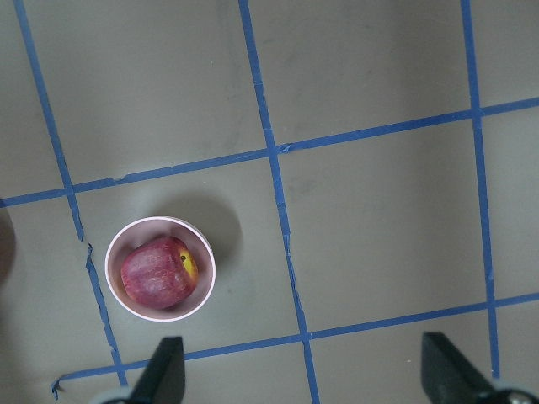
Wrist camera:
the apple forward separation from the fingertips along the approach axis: 0.260 m
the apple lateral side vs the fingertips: left
